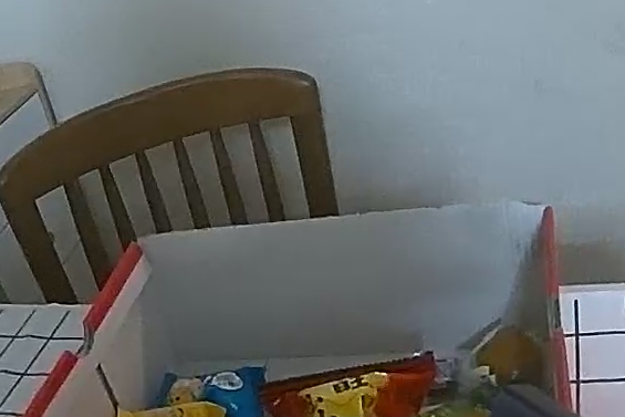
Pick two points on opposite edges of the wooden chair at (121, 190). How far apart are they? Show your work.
Real size ≈ 45.1 cm
Endpoints: (9, 229), (324, 122)
Apparent size = √((324 - 9)² + (229 - 122)²) = 333 px
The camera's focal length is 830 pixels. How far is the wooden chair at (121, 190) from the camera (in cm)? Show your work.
Depth = focal length × real size / apparent size = 830 × 45.1 / 333 = 112.4 cm
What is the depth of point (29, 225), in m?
1.085
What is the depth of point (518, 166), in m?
1.237
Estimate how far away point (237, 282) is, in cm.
56.7
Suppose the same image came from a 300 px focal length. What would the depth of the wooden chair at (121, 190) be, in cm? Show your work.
Depth = focal length × real size / apparent size = 300 × 45.1 / 333 = 40.6 cm
